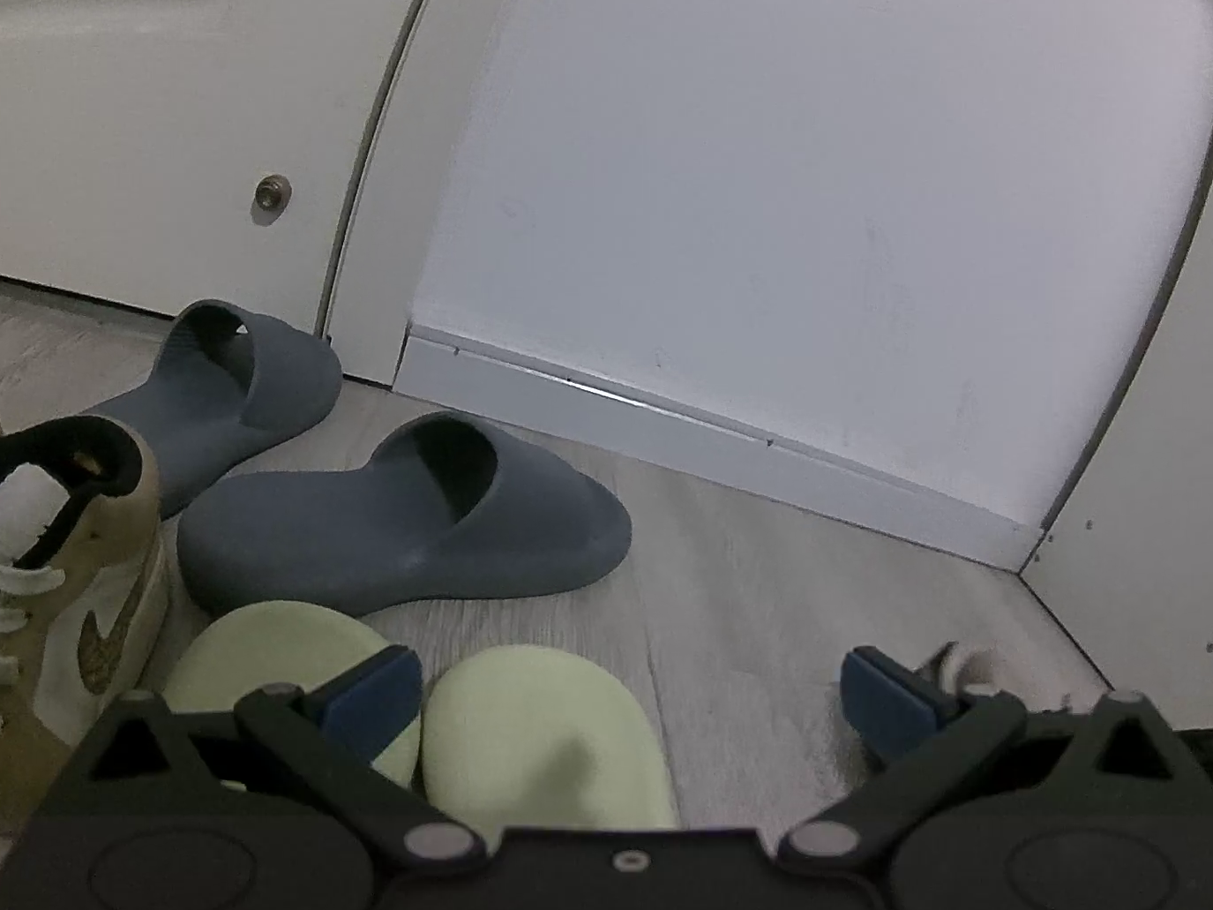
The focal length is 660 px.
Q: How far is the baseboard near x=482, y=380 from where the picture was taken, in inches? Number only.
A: 20.3
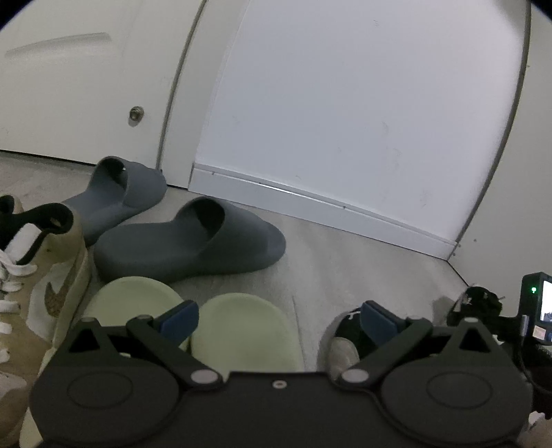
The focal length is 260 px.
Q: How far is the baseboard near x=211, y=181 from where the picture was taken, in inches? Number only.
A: 19.0
